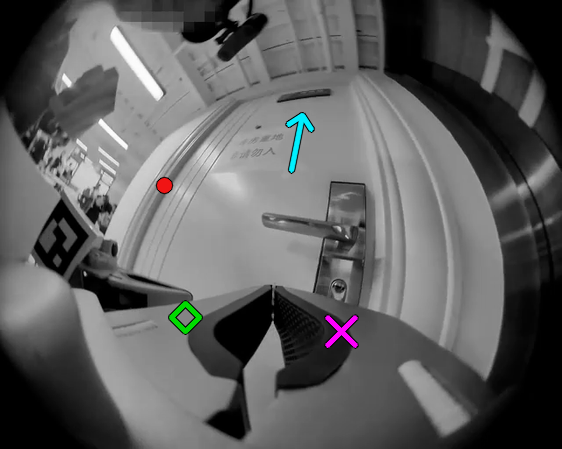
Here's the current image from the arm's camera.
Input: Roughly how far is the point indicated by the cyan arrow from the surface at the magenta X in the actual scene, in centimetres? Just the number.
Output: 61.0
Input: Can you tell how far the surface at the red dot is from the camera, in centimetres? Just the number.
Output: 51.3
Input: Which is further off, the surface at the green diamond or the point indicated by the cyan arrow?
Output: point indicated by the cyan arrow
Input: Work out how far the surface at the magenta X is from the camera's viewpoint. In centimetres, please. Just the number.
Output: 4.3
